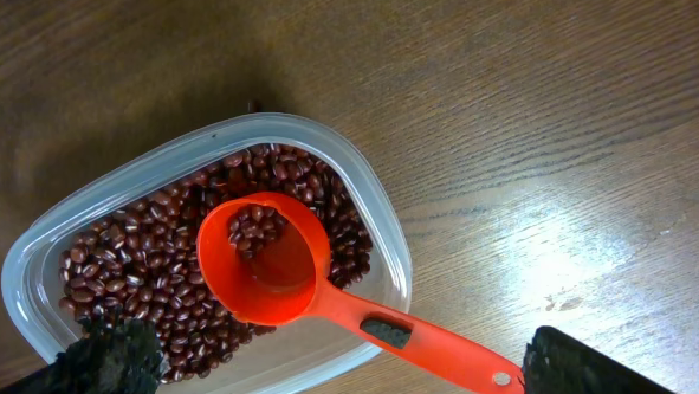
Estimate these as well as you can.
I'm trying to figure out if the spot at (x=347, y=116) or the spot at (x=487, y=330) is closer to the camera. Which?

spot at (x=347, y=116)

Would you say the spot at (x=576, y=15) sits under 50 centimetres away from the camera?

yes

Determine the additional camera distance of the spot at (x=440, y=383) over the spot at (x=692, y=130). Answer in centimetres. Number only.

5.6

Distance of the spot at (x=273, y=317) from the lens (centimetres)? Number only.

17.4

Can you tell how far the spot at (x=448, y=267) is from the camera (centimetres)? Number only.

23.9

how far is the spot at (x=440, y=383) from the spot at (x=692, y=130) in real life
Answer in centimetres. Number only.

22.0

Now find how far the spot at (x=347, y=116) is from the spot at (x=576, y=15). Answer in centimetres. Number only.

12.6

